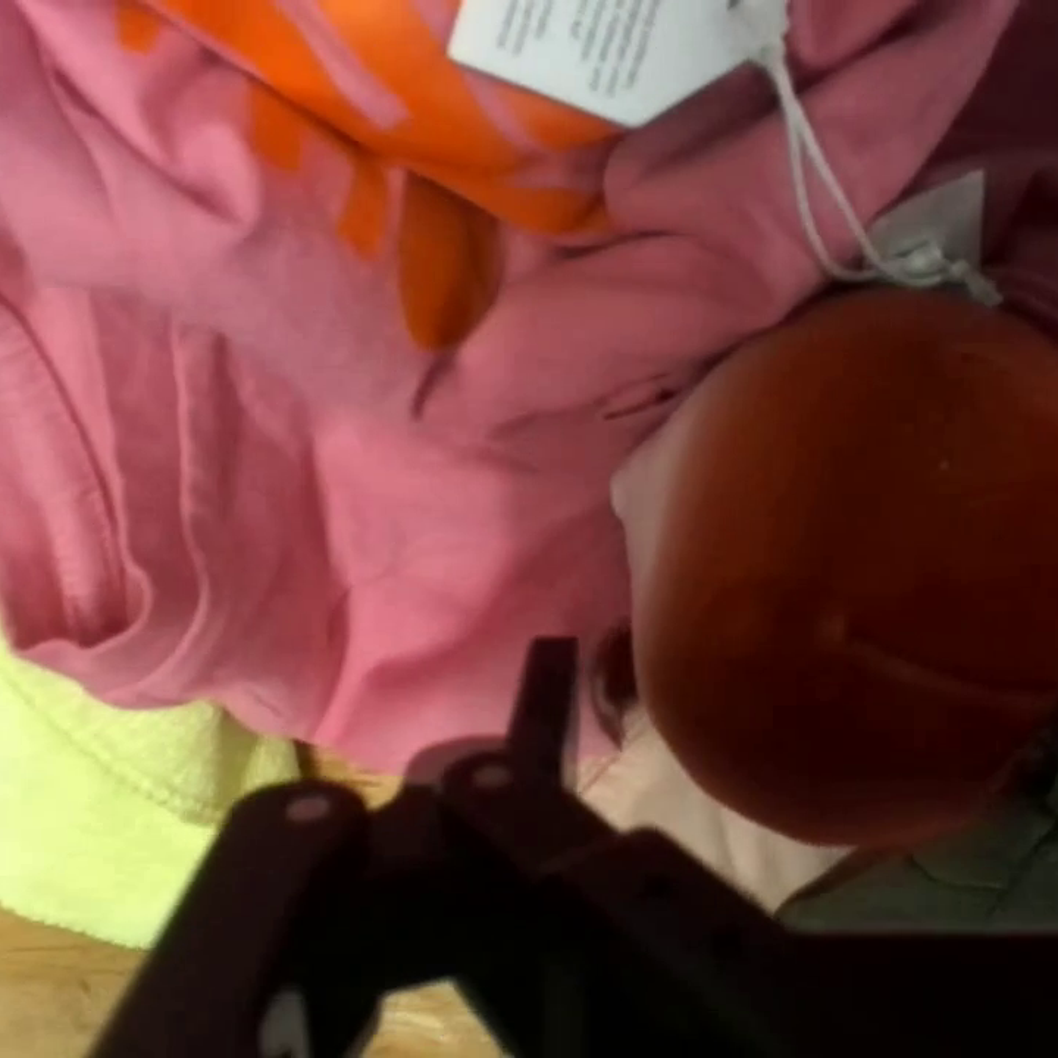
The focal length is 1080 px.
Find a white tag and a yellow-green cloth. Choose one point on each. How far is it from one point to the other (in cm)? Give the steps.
White tag: at (614, 56), depth ~ 13.4 cm
Yellow-green cloth: at (80, 791), depth ~ 22.7 cm
Gap in the image plane ~ 16.1 cm
Depth gap = 22.7 - 13.4 = 9.3 cm
Distance = sqrt(gap in the image plane**2 + depth gap**2) = sqrt(16.1**2 + 9.3**2) = 18.6 cm
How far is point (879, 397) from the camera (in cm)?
13.3
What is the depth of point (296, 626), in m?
0.194
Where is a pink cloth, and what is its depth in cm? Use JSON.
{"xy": [282, 501], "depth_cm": 19.1}
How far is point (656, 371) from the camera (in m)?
0.160
